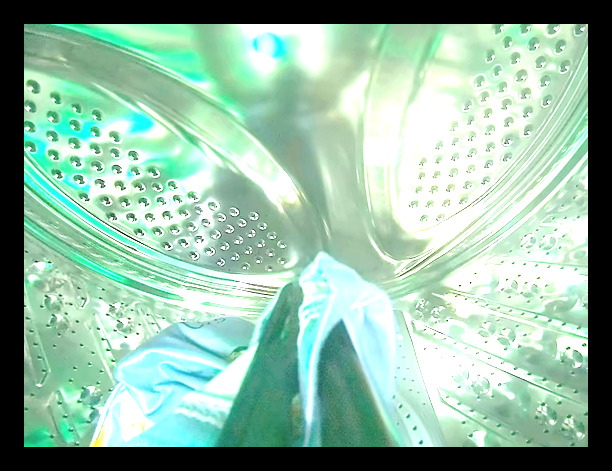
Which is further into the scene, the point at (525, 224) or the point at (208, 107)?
point at (525, 224)
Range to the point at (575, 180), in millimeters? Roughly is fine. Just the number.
272
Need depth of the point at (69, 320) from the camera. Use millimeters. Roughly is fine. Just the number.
272
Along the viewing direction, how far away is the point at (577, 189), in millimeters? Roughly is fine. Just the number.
270
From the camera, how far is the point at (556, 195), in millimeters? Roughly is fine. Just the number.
284
